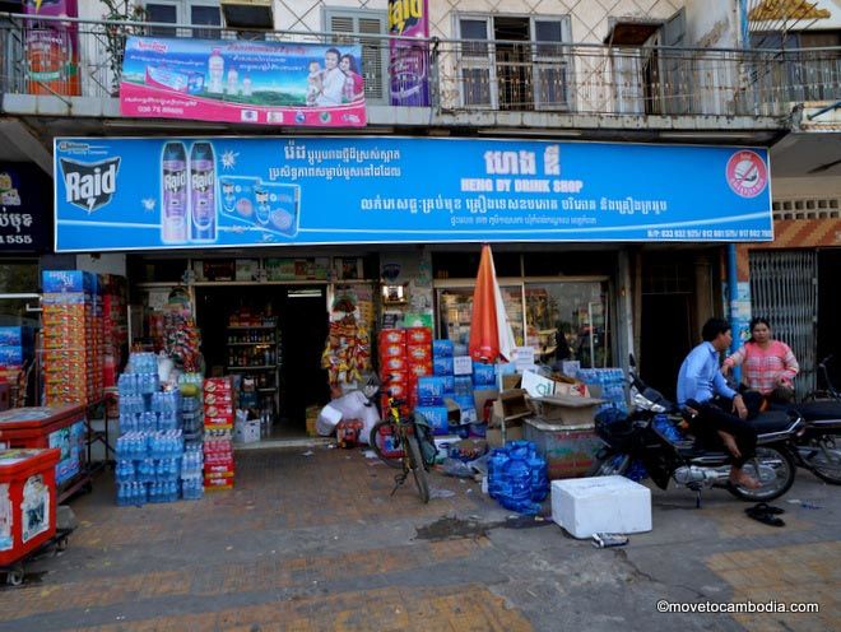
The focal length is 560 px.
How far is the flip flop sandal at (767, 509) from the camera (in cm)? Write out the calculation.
Edges: (753, 505), (784, 511)
Actual span ≈ 30.6 cm
Span in the image = √((784 − 753)² + (511 − 505)²) = 32 px
Distance = focal length × actual span / span in the image = 560 × 30.6 / 32 = 535.5 cm
